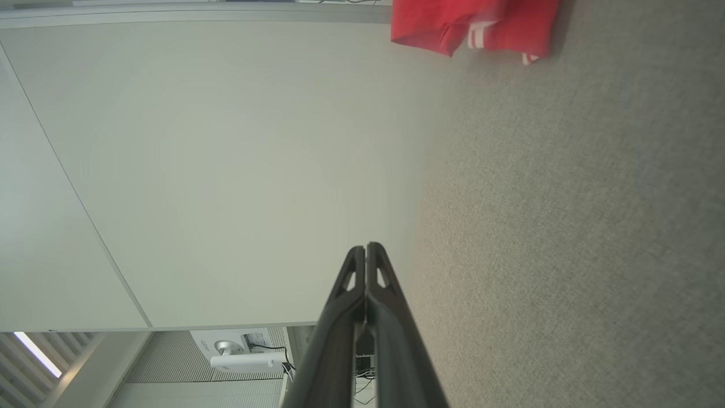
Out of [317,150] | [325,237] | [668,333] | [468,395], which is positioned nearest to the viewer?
[668,333]

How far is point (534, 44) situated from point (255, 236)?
2.796 ft

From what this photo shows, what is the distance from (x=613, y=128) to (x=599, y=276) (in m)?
0.073

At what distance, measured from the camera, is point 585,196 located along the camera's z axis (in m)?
0.147

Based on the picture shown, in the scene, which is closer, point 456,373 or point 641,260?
point 641,260

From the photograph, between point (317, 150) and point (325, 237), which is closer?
point (317, 150)

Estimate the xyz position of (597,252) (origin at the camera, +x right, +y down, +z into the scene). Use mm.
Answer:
(120, 25, 140)

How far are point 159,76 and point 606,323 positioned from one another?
890 millimetres

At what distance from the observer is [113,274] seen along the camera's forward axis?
34.93 inches

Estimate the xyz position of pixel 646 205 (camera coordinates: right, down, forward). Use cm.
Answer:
(12.3, 0.0, 11.8)

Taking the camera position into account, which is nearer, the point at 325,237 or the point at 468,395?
the point at 468,395

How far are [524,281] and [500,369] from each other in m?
0.088

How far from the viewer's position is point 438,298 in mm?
366

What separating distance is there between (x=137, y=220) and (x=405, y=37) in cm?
94.3

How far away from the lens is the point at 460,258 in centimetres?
30.0

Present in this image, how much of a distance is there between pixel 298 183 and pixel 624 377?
2.502 feet

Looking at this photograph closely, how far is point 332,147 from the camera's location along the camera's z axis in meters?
0.765

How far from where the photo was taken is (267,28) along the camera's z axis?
2.141ft

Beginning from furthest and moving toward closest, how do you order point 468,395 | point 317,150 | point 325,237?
point 325,237
point 317,150
point 468,395

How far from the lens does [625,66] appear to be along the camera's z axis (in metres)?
0.128

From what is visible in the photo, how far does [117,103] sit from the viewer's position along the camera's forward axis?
698mm

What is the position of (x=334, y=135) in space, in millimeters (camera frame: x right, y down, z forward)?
(-72, -175, 751)

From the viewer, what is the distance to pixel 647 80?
0.118m
